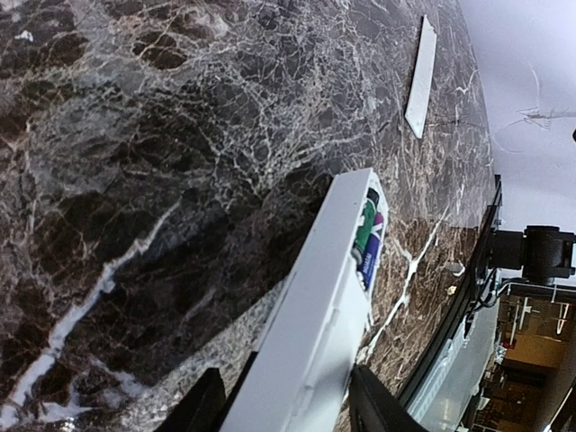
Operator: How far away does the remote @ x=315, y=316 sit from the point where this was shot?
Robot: 8.9 cm
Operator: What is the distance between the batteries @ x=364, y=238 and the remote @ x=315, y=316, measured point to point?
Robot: 4.5 cm
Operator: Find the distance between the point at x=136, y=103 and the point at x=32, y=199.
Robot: 4.5 cm
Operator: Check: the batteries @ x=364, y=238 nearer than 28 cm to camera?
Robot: Yes
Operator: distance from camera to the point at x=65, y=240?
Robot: 7.7 cm
